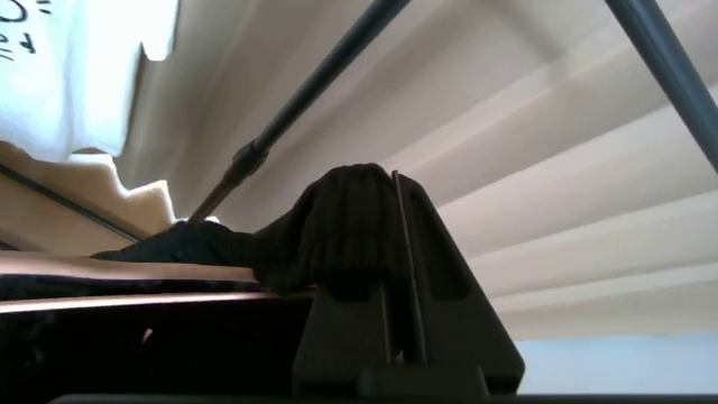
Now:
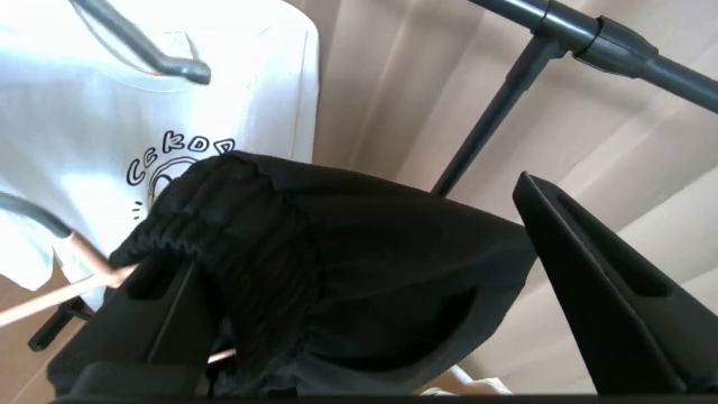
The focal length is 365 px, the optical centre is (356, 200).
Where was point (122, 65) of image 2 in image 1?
out of view
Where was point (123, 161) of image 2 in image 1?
out of view
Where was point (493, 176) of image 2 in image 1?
[393, 95]
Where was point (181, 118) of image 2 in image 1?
out of view
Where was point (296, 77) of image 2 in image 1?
out of view
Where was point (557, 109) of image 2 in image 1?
[479, 31]
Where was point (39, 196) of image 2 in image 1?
out of view
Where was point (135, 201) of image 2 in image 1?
out of view
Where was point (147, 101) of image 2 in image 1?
out of view
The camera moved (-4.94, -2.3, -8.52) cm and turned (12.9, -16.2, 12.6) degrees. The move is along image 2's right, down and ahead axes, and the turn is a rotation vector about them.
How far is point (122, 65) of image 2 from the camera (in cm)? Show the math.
Same point in image 1: out of view, so can't triangulate
Depth ≈ 38.3 cm
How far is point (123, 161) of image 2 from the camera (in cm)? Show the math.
Same point in image 1: out of view, so can't triangulate
Depth ≈ 46.6 cm
